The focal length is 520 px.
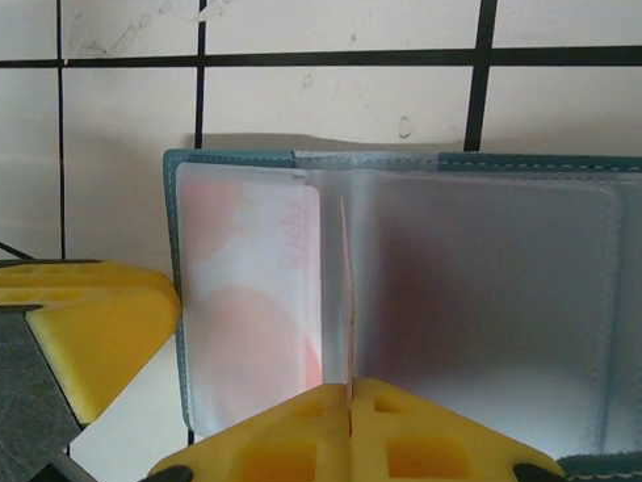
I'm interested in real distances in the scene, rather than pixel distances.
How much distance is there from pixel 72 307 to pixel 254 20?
9.8cm

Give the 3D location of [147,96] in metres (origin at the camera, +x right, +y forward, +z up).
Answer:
(-0.065, 0.195, 0.055)

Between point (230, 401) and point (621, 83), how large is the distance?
0.140 metres

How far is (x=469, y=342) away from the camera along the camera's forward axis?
0.383 feet

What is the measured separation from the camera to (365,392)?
85 millimetres

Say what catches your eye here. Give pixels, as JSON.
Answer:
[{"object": "credit card", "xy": [351, 322]}]

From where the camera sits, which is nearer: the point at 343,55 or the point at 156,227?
the point at 343,55

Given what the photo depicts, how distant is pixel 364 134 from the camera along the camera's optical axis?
0.450 ft

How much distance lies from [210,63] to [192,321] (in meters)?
0.086

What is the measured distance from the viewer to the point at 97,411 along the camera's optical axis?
0.143 m

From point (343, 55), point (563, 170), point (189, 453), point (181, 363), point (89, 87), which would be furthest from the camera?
point (89, 87)

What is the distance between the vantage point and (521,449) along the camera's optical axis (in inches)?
2.60

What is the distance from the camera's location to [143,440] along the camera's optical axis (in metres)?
0.230

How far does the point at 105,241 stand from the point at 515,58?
0.184 meters

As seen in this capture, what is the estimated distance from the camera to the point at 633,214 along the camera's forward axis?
0.095m

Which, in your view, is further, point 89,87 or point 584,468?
point 89,87

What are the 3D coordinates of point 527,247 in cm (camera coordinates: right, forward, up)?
(4.3, 10.6, -0.1)

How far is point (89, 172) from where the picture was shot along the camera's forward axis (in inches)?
8.99
